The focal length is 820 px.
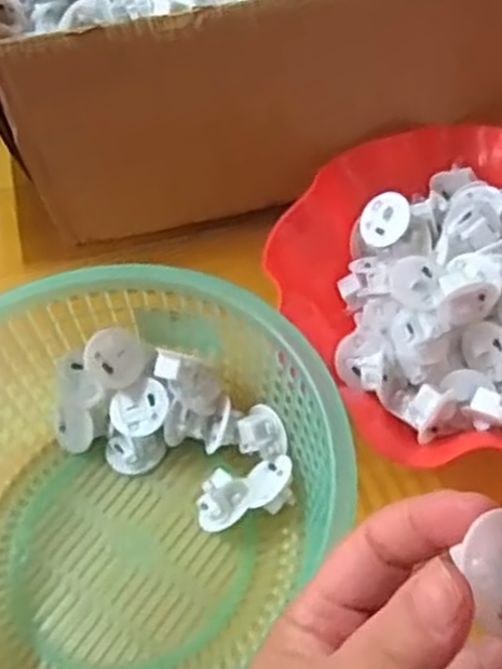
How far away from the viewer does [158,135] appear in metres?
0.496

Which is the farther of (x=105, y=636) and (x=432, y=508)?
(x=105, y=636)

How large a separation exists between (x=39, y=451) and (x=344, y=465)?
204mm

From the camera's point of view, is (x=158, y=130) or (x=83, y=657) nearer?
(x=83, y=657)

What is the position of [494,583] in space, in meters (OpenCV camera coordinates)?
(0.064, 0.065, 0.216)

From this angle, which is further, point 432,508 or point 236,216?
point 236,216

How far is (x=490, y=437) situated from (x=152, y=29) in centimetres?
28.2

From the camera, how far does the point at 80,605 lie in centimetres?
45.0

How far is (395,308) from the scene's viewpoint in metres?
0.442

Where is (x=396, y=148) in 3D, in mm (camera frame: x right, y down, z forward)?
(93, -119, 508)

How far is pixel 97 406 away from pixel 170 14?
0.722 ft

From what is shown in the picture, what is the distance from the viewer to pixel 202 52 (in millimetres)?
455

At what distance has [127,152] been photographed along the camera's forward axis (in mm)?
504

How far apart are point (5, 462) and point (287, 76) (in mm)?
275

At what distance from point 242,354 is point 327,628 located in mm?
222

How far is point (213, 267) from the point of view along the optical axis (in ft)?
1.935

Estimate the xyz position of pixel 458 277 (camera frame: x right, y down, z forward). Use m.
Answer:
(0.108, -0.029, 0.416)

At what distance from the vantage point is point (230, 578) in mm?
443

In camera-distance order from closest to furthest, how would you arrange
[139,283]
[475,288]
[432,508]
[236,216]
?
[432,508]
[475,288]
[139,283]
[236,216]

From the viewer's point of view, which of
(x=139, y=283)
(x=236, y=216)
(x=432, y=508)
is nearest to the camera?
(x=432, y=508)

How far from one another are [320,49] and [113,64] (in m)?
0.119

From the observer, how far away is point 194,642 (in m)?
0.432

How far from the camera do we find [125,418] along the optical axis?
46.8 centimetres
